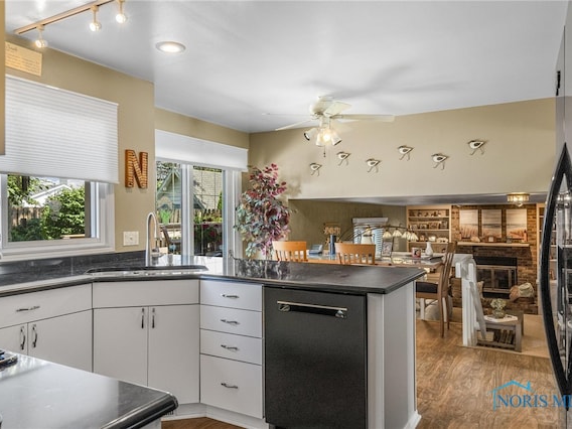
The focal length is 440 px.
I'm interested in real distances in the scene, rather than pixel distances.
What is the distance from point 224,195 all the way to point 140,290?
298 centimetres

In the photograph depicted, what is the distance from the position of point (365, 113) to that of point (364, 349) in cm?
311

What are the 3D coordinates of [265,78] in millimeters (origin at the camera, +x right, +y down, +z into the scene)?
(-167, -1100, 3535)

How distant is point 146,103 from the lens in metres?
3.63

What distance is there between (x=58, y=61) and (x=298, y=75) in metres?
1.72

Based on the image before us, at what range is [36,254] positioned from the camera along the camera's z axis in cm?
288

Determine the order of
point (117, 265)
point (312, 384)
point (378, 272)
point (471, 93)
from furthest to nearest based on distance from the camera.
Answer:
point (471, 93) → point (117, 265) → point (378, 272) → point (312, 384)

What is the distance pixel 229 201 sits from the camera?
5.60 meters

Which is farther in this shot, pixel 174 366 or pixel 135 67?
pixel 135 67

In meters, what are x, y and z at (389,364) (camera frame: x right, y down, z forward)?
(0.53, 0.76, 2.25)

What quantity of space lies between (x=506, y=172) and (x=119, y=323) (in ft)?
12.4

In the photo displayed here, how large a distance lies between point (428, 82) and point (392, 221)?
5667 mm

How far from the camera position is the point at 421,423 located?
106 inches

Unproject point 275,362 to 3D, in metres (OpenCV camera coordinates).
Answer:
(-0.06, 0.82, 2.44)

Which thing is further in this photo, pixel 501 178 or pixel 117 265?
pixel 501 178

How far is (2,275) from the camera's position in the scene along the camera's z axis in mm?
2625

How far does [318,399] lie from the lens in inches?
90.3

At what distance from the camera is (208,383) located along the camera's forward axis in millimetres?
2691

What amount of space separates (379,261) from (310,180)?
1.27 metres

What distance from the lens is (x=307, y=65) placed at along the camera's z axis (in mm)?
3257

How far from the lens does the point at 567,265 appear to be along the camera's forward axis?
120cm

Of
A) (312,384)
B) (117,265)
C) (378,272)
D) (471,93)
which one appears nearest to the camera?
(312,384)

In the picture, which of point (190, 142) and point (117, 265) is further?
point (190, 142)
